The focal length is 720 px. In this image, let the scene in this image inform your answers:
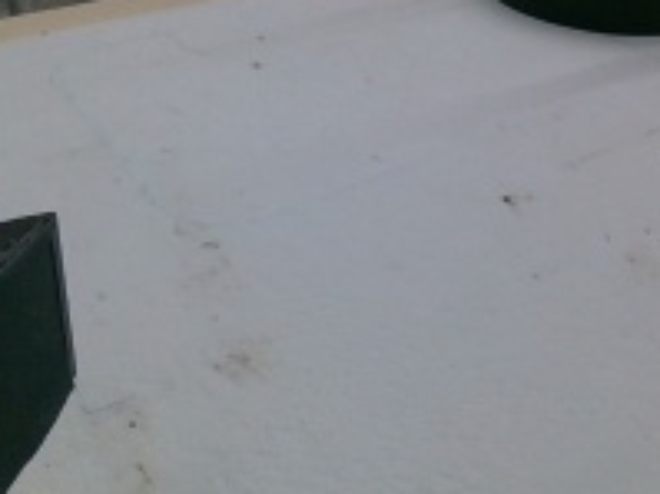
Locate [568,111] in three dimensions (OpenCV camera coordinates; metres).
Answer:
(0.116, -0.066, 0.346)

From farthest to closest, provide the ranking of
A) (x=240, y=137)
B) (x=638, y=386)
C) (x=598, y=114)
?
(x=598, y=114), (x=240, y=137), (x=638, y=386)

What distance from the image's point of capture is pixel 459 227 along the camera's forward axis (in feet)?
0.89

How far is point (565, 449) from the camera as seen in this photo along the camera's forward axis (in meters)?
0.19

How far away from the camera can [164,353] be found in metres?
0.22

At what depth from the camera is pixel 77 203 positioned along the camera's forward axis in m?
0.28

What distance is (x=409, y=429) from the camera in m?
0.20

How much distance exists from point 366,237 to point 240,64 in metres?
0.16

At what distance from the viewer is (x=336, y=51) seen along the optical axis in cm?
39.7

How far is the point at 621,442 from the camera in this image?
196 millimetres

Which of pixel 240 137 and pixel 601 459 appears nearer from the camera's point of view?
pixel 601 459

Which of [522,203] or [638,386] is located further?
[522,203]

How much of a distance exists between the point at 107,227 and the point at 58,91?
4.83 inches

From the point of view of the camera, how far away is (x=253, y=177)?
0.969 feet

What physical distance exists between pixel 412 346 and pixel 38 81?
0.815ft

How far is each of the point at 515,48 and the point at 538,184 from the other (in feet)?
0.45

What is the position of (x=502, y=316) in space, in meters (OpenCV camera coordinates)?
(0.056, 0.022, 0.234)

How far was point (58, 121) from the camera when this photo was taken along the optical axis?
0.33 metres

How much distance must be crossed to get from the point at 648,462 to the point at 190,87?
26.5cm

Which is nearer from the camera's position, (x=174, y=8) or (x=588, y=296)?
(x=588, y=296)

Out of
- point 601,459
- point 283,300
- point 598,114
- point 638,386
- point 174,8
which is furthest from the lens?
point 174,8

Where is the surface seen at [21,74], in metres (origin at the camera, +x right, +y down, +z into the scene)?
(-0.158, -0.089, 0.366)

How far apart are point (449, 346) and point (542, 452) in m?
0.04
